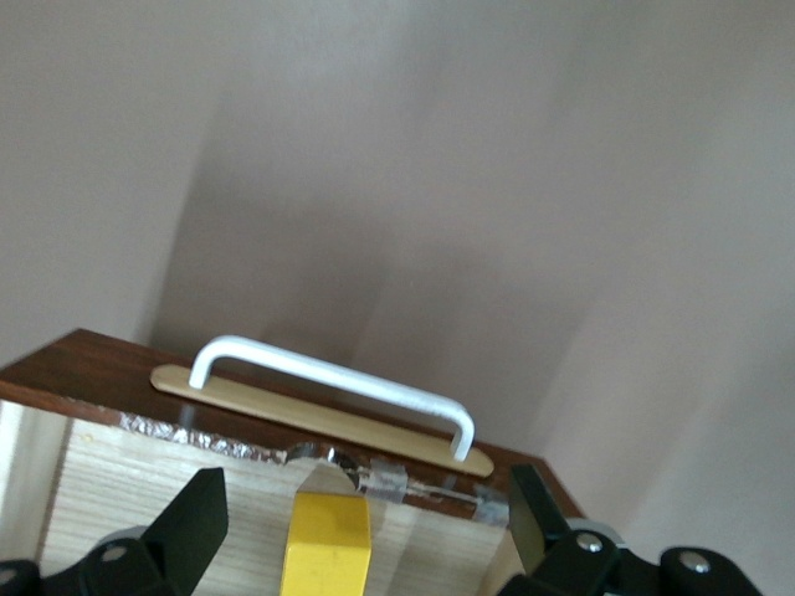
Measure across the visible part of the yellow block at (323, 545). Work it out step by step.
Physical span ≈ 4.9 cm
Edges: (287, 543), (370, 548)
Span in the image = √((370 - 287)² + (548 - 543)²) = 83 px
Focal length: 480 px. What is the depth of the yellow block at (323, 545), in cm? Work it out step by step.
Distance from the camera = focal length × physical span / span in the image = 480 × 4.9 / 83 = 28.3 cm
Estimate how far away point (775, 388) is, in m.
0.478
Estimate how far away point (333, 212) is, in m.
0.389
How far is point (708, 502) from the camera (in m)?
0.512
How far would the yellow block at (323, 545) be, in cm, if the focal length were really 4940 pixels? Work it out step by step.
Distance from the camera = focal length × physical span / span in the image = 4940 × 4.9 / 83 = 291.6 cm
